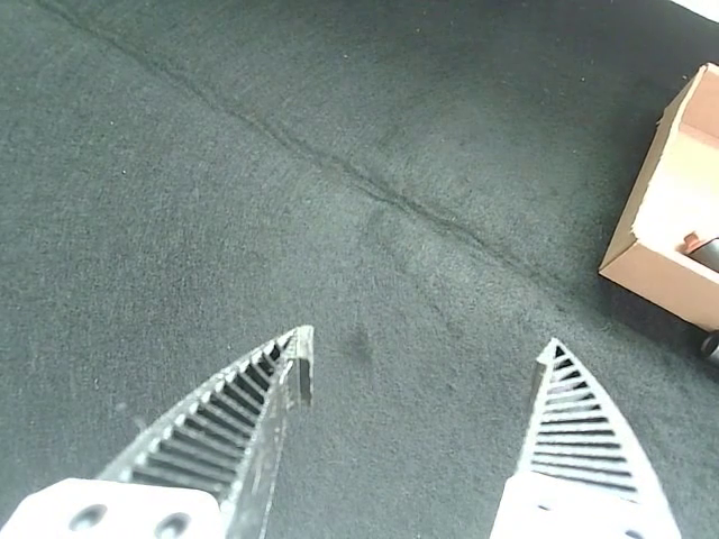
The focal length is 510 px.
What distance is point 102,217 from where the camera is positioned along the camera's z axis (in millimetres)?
268

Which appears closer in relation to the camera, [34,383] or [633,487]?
[633,487]

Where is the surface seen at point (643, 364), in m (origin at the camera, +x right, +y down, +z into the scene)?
(0.148, 0.052, 0.258)

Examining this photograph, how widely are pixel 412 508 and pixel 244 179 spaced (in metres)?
0.187

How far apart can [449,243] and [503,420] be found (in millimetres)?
96

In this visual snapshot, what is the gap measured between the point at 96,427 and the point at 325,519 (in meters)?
0.106

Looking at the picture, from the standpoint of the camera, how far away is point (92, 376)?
0.232 m

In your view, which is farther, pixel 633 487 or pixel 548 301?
pixel 548 301

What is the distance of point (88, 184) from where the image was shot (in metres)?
0.275

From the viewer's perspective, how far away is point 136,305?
0.248 m

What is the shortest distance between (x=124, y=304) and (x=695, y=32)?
17.52 inches

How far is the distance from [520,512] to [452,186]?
9.56 inches

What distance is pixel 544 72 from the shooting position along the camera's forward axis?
350 mm

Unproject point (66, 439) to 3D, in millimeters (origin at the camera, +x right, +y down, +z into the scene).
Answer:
(-121, 76, 219)

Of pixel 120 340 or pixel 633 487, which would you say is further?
pixel 120 340

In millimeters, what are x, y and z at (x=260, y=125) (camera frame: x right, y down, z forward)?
(-53, -81, 305)

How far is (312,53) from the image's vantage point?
0.335 meters

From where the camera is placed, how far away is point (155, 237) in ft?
0.871

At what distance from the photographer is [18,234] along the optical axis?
10.19 inches

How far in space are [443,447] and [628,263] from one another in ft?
0.430

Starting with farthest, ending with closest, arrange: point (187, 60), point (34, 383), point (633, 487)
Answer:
1. point (187, 60)
2. point (34, 383)
3. point (633, 487)

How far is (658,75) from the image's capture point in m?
0.361

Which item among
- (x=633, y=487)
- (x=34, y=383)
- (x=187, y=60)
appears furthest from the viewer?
(x=187, y=60)
